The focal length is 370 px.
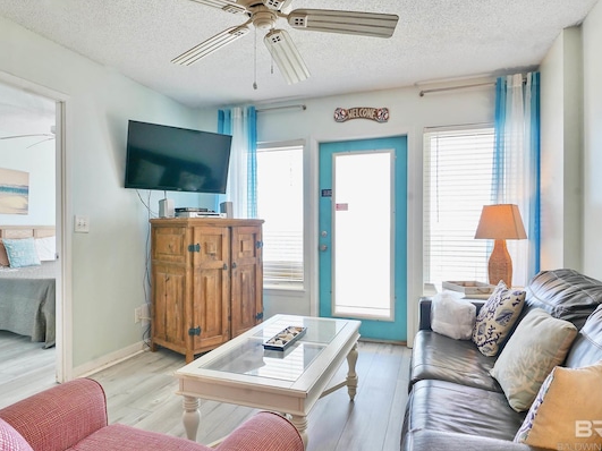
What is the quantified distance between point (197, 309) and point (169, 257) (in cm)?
54

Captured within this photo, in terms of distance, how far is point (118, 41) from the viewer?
2646 mm

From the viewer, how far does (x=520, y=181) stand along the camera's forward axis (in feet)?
10.6

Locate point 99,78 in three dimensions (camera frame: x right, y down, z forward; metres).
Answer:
(-1.67, -1.21, 3.01)

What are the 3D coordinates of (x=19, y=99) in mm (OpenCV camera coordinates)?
(-2759, -1239, 3553)

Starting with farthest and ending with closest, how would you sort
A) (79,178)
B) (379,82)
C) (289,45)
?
(379,82)
(79,178)
(289,45)

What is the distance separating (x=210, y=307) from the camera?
3.18 meters

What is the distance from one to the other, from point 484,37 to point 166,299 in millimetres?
3250

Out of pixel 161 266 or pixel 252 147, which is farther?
pixel 252 147

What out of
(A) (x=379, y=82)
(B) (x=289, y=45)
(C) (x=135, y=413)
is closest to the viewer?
(B) (x=289, y=45)

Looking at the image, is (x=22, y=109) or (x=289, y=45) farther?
(x=22, y=109)

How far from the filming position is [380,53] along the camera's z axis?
2.91 m

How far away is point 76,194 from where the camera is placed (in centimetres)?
282

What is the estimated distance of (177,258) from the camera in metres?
3.15

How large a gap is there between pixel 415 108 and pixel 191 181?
2.27 meters

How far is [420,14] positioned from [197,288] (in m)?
2.56

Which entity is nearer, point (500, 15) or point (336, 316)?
point (500, 15)

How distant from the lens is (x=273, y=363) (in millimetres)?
1819

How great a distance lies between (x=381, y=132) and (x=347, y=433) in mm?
2698

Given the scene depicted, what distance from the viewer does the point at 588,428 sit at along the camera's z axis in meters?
0.95

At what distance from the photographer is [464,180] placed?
3.49m

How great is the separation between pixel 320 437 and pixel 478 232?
1891mm

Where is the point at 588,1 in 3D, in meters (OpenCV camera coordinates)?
(1.72, -1.34, 2.29)
